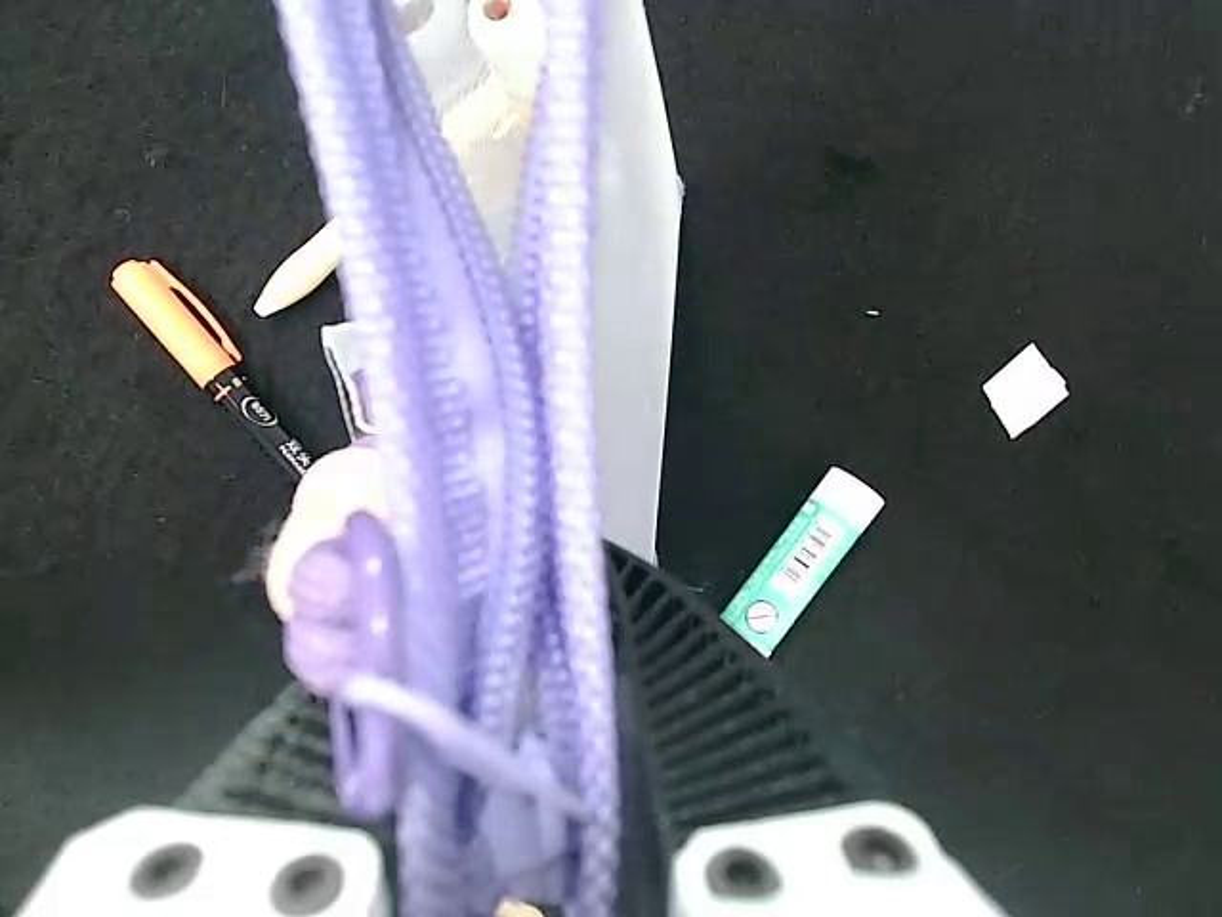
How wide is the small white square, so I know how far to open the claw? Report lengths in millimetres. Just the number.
24
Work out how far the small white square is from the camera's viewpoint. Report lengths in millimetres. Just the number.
285
